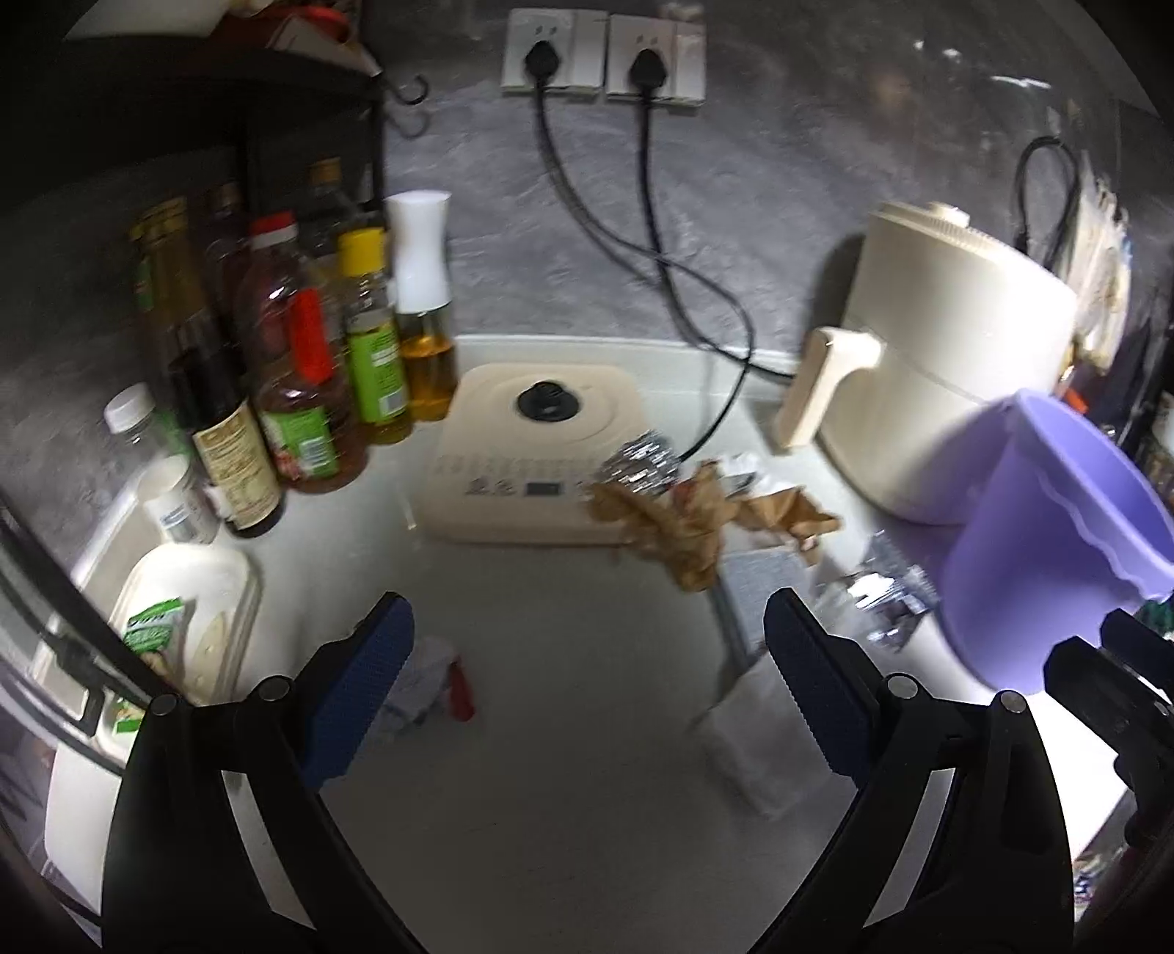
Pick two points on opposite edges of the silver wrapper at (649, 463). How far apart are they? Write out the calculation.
Real span: about 4.2 cm
Edge pixels: (613, 453), (678, 471)
Span in pixels = sqrt((678 - 613)^2 + (471 - 453)^2) = 67 px
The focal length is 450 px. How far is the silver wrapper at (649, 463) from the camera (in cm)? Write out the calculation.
Distance = focal length * real span / span in pixels = 450 * 4.2 / 67 = 28.2 cm
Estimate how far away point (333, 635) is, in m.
0.23
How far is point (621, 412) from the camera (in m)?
0.39
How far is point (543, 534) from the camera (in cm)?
28.4
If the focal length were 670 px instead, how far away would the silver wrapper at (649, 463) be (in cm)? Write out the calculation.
Distance = focal length * real span / span in pixels = 670 * 4.2 / 67 = 42.0 cm
